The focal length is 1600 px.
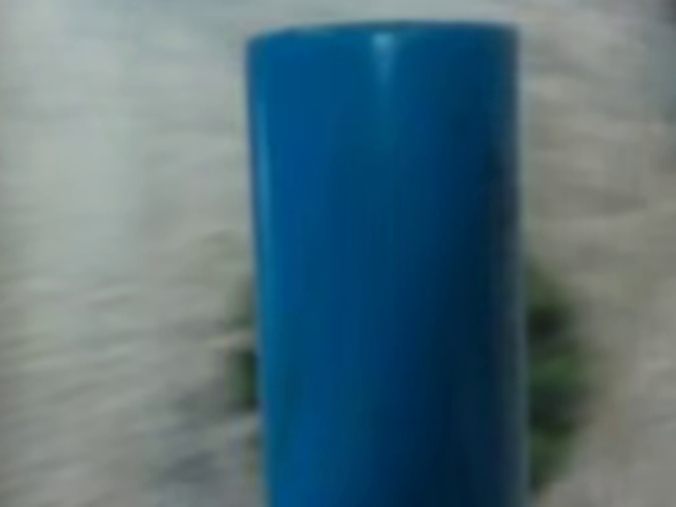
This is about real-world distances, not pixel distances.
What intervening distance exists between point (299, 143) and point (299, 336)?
1.0 centimetres

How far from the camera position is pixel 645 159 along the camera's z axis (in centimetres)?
21.2

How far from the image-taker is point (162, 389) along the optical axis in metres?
0.219

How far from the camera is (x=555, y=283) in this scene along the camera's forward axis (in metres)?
0.212

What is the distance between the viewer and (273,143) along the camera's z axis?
0.283ft

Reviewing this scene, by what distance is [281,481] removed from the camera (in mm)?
89

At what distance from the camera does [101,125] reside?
221 millimetres

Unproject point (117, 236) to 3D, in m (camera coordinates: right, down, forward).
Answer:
(-0.030, -0.002, 0.220)

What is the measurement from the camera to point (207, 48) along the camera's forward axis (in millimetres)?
219

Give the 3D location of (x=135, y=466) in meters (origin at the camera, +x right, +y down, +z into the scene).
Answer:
(-0.028, 0.029, 0.219)

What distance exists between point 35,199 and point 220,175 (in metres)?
0.026

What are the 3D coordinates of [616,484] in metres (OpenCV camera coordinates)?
(0.037, 0.030, 0.211)

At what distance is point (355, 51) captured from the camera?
8.3cm

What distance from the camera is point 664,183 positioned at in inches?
8.32
